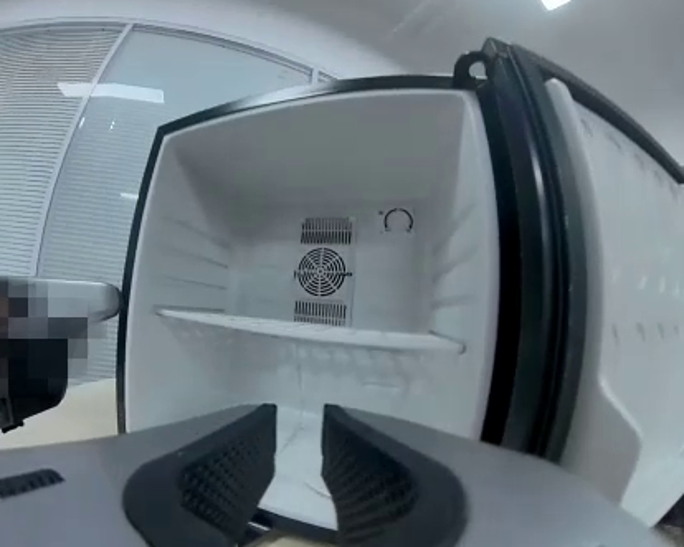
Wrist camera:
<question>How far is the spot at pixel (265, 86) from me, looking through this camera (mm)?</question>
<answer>Roughly 1137 mm.</answer>
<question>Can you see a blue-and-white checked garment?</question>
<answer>No</answer>
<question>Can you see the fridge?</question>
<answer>Yes</answer>
